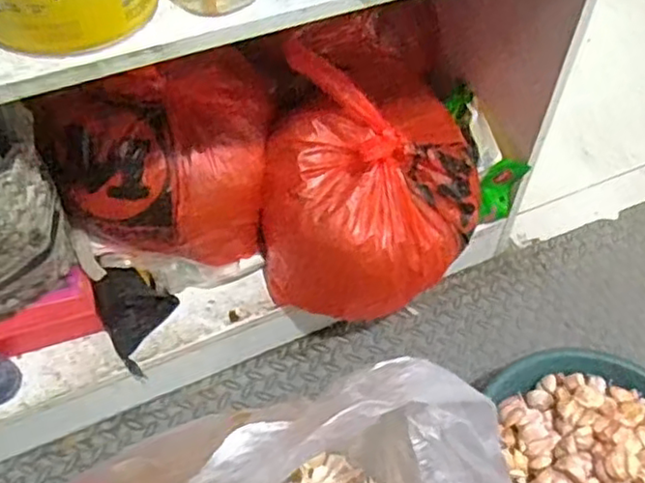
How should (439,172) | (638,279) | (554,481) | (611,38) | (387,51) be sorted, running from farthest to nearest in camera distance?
(611,38)
(638,279)
(387,51)
(439,172)
(554,481)

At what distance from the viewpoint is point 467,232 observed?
31.09 inches

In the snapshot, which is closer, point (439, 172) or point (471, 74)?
point (439, 172)

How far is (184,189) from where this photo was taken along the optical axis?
70.1cm

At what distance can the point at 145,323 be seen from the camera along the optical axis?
31.14 inches

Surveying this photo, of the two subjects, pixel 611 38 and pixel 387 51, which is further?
pixel 611 38

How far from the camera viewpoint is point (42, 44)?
0.453m

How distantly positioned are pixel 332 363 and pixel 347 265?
192 millimetres

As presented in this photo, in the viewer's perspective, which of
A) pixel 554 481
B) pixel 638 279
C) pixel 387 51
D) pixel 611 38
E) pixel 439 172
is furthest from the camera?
pixel 611 38

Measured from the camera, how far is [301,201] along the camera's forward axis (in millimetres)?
728

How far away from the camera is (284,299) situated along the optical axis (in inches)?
31.20

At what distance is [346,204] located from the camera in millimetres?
715

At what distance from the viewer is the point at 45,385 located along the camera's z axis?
75.1cm

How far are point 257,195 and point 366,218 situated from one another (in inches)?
5.30

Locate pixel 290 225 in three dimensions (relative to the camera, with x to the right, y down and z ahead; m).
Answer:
(-0.036, -0.018, 0.744)

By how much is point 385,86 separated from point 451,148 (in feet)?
0.447

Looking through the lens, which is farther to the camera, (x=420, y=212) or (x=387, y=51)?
(x=387, y=51)

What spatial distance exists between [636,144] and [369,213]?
692 mm

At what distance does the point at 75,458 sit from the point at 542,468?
543mm

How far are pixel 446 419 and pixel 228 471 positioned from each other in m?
0.158

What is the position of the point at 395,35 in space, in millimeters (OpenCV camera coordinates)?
(96, -268, 846)

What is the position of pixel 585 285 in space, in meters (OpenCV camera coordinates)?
(0.387, 0.065, 0.948)

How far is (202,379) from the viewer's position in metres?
0.862
